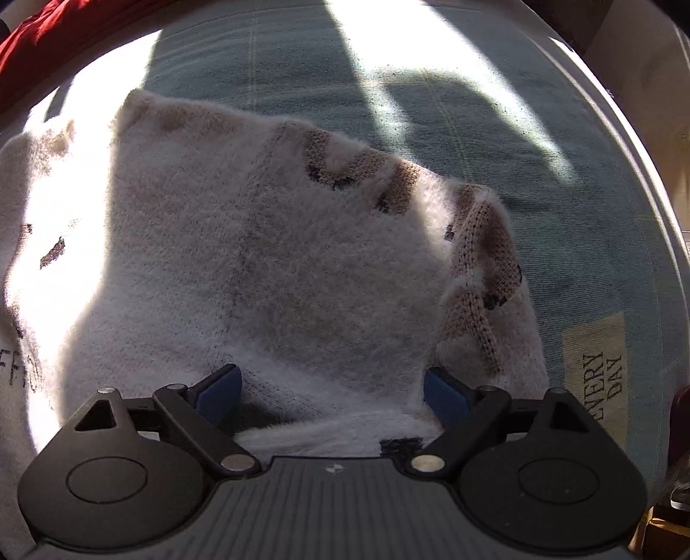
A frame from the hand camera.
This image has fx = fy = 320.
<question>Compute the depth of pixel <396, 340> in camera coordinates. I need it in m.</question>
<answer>approx. 0.144 m</answer>
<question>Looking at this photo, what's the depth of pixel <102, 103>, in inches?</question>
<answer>approx. 10.0 in</answer>
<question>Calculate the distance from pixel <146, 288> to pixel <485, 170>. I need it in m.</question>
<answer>approx. 0.232 m</answer>
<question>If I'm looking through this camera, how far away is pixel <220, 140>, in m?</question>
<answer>approx. 0.186 m</answer>
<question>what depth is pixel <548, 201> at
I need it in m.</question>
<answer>approx. 0.195 m</answer>
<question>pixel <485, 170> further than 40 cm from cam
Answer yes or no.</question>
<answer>no</answer>
